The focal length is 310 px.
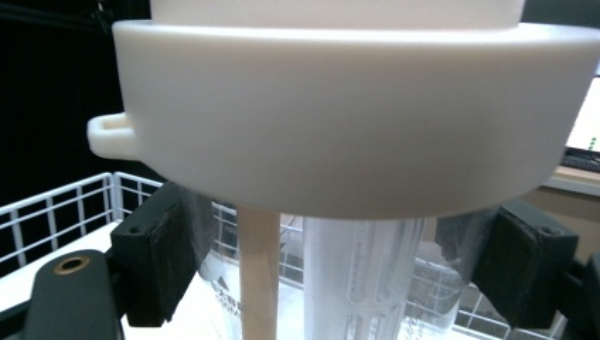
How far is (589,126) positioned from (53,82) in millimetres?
2163

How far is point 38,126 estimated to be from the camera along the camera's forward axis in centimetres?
97.6

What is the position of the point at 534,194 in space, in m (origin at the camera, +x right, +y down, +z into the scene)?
(0.993, 0.106, 1.291)

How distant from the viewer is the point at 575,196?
4.056ft

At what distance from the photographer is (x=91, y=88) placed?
1.10 meters

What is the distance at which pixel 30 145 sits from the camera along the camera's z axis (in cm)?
96.6

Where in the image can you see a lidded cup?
(354, 106)

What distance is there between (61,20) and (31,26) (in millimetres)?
89

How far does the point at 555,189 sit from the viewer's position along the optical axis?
125.7 cm

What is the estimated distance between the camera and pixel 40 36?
932 millimetres

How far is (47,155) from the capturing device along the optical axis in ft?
3.32

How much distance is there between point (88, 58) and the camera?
1069 millimetres

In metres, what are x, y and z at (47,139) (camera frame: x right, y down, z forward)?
(-0.829, -0.099, 1.003)

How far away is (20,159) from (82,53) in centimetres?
40.1
